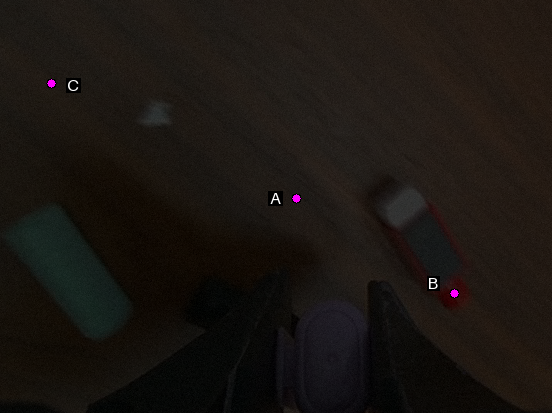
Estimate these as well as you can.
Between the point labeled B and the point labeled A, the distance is 54 mm.
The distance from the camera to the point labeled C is 138 mm.
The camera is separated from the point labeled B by 168 mm.
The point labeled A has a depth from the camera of 158 mm.
